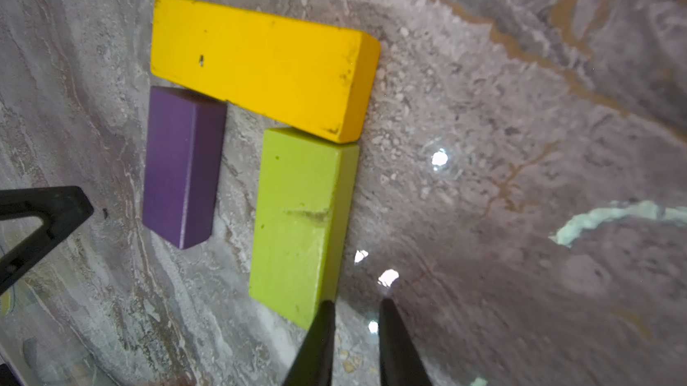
Operator: Which is nearer in depth, the purple block at [185, 115] or the lime green block at [308, 168]?
Robot: lime green block
Operator: Not the length, the width: how wide is the lime green block at [308, 168]? Report lengths in cm. Digits only.
Robot: 3.2
Operator: Longest visible extent of the lime green block at [308, 168]? Report lengths in cm. Digits only.
Robot: 6.1
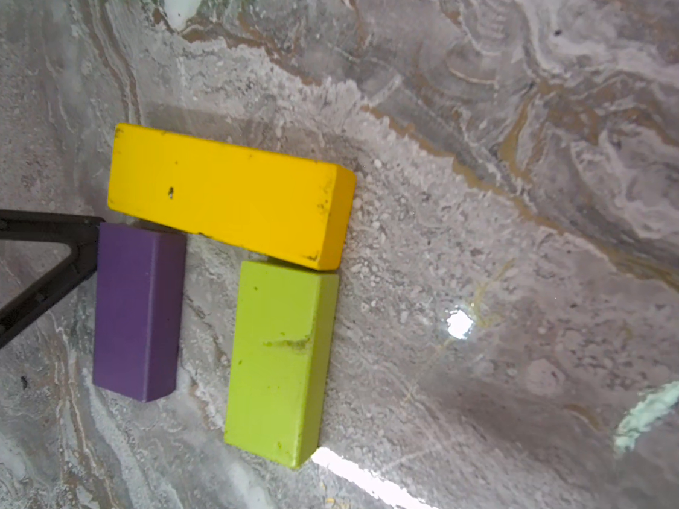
Operator: Which is nearer in depth, the small yellow block at [265, 201] or the purple block at [140, 257]?
Robot: small yellow block
Operator: Not the length, the width: how wide is the purple block at [140, 257]? Report lengths in cm. Digits only.
Robot: 3.2
Operator: Longest visible extent of the purple block at [140, 257]? Report lengths in cm. Digits only.
Robot: 6.0
